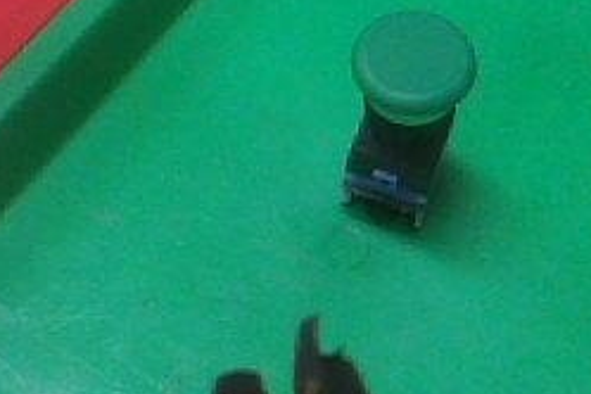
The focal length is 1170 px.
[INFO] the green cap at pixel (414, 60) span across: 3.6 centimetres
